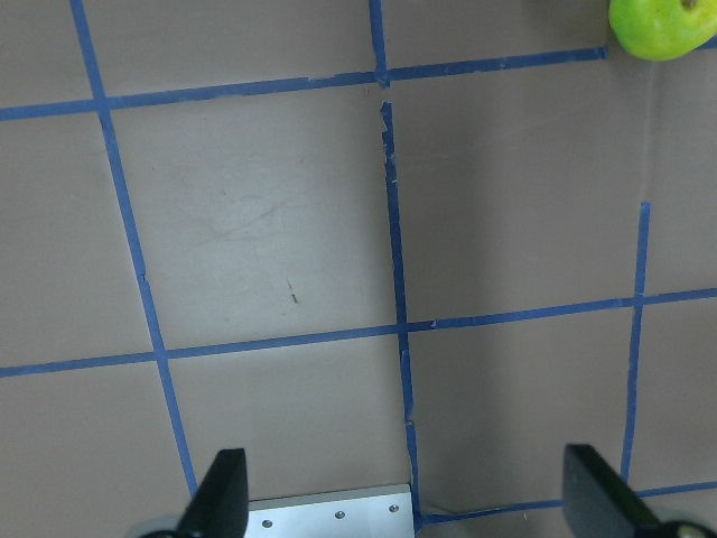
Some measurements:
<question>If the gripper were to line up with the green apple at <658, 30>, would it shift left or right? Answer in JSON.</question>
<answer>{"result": "right"}</answer>
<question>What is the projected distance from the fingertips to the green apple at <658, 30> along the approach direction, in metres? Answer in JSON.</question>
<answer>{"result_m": 0.253}</answer>
